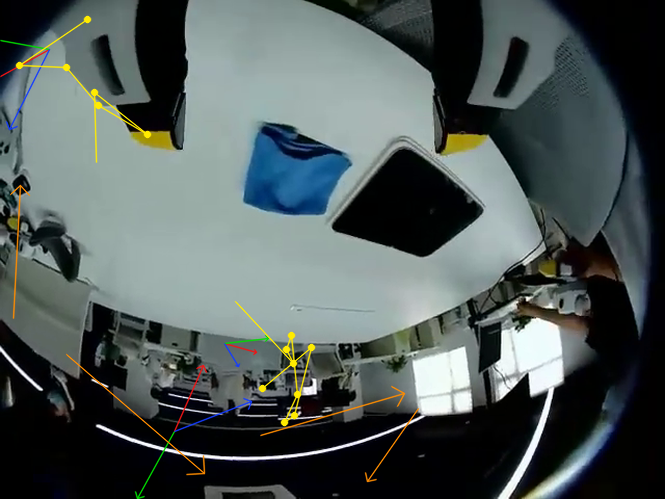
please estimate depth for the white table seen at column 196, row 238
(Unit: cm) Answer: 31.5 cm.
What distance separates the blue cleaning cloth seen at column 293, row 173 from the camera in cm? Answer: 20.9 cm.
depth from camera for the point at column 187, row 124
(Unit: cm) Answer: 15.9 cm.
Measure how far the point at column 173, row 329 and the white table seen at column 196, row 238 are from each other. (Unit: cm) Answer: 263.5 cm.
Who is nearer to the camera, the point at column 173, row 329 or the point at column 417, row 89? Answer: The point at column 417, row 89.
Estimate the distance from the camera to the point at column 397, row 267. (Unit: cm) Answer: 44.6 cm.
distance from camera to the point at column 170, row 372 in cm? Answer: 266.4 cm.
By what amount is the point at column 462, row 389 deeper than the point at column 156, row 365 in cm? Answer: 83.0 cm.
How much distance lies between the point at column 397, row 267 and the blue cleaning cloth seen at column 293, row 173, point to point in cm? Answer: 32.6 cm.
